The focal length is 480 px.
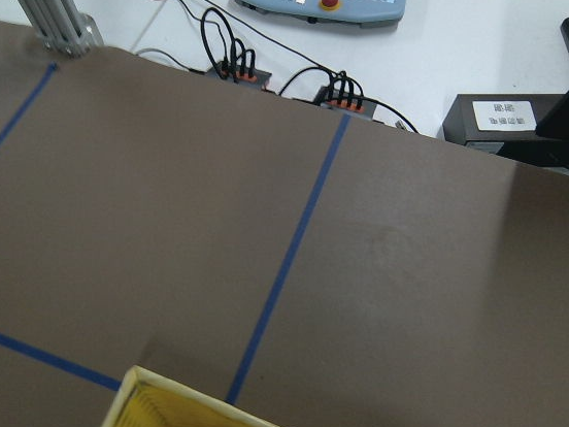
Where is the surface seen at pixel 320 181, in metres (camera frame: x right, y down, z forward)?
(0.043, -0.039, 0.573)

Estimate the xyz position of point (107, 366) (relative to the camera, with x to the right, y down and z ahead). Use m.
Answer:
(-0.178, 0.154, 0.472)

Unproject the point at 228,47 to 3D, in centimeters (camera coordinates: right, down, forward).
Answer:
(-9.5, -28.0, 81.1)

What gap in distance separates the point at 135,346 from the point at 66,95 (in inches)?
13.80

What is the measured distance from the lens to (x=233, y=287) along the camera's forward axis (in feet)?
1.680

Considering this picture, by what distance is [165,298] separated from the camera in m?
0.505

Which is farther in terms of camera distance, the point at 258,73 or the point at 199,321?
the point at 258,73

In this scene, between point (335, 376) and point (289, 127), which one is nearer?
point (335, 376)

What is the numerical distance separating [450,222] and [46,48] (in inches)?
22.95

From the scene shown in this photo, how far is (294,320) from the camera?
1.632 ft

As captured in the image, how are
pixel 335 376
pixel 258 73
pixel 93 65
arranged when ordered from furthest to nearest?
pixel 258 73
pixel 93 65
pixel 335 376

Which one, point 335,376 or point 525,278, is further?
point 525,278

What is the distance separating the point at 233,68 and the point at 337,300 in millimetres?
425

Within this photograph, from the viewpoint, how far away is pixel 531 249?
53.9cm

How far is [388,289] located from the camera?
1.689ft

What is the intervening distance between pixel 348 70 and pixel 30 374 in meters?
0.622

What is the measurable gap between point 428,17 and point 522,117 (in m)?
0.285

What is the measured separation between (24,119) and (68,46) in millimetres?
117

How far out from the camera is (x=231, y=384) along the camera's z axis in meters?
0.467

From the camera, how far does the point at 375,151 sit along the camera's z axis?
0.593 meters

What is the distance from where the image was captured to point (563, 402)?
46.8cm

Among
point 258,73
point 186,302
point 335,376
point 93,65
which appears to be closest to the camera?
point 335,376

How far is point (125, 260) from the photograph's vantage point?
0.523m
